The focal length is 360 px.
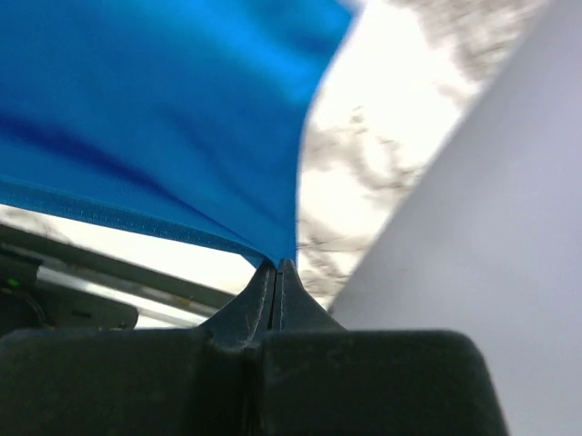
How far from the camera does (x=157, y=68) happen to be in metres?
0.24

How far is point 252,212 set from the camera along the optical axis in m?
0.29

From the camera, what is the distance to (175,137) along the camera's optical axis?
0.26 meters

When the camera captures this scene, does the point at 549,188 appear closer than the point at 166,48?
No

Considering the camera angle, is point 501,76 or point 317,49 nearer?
point 317,49

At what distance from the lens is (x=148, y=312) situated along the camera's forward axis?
32.3cm

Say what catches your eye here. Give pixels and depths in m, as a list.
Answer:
- cloth (155, 109): 0.249 m

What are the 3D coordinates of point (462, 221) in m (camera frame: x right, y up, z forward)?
(0.153, -0.001, 0.323)

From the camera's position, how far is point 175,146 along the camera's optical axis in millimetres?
263

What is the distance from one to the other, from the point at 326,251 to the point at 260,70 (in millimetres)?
167

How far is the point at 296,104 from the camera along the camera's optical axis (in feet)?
0.87

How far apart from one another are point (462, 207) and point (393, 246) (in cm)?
7.2

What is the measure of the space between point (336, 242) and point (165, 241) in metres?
0.15

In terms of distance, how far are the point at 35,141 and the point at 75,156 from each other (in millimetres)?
24

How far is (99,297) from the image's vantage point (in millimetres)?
294

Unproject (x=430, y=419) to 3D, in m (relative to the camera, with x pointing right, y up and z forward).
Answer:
(0.011, -0.016, 0.029)

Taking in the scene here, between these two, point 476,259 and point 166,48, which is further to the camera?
point 476,259

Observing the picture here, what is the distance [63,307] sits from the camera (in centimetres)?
29.1
